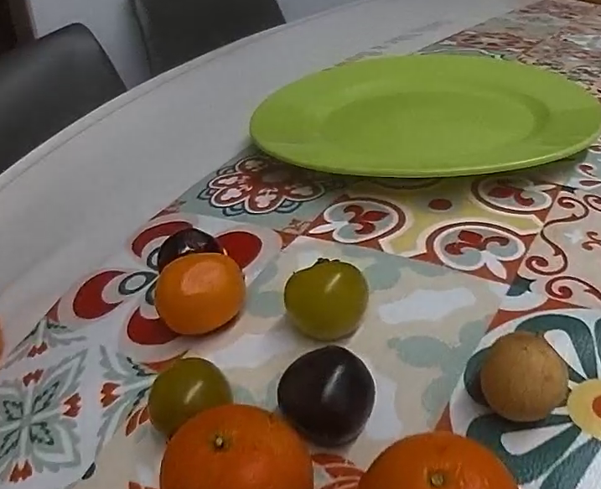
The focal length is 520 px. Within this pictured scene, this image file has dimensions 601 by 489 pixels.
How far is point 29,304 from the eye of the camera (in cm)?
25.3

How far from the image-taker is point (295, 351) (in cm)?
18.0

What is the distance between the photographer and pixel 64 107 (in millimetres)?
843

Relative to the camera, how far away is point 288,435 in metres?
0.122

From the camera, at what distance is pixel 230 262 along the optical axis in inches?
7.68

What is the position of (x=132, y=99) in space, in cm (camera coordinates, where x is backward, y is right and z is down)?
(-55.6, -19.7, -17.1)

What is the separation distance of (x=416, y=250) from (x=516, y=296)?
0.049 meters

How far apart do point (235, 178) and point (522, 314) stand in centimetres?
19.1

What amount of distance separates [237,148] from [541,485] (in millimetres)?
287

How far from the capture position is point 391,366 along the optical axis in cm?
16.5

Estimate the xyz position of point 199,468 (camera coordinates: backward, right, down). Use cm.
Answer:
(-11.4, -2.6, 5.1)

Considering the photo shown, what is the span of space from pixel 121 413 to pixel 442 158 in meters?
0.196

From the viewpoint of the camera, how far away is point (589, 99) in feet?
0.953

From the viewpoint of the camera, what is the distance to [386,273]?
20.6cm

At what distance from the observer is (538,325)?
0.166 meters

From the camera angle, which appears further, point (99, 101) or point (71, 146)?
point (99, 101)

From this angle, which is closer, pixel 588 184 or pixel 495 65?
pixel 588 184

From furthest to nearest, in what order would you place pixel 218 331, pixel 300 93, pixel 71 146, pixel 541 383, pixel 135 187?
pixel 71 146 → pixel 300 93 → pixel 135 187 → pixel 218 331 → pixel 541 383

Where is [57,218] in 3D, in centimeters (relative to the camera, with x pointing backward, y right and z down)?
(-33.5, -17.1, -2.8)

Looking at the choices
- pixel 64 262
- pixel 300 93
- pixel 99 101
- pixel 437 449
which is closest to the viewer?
pixel 437 449

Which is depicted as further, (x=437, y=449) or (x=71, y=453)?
(x=71, y=453)

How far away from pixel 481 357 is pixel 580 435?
4.3 cm

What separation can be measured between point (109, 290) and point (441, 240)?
0.517 feet
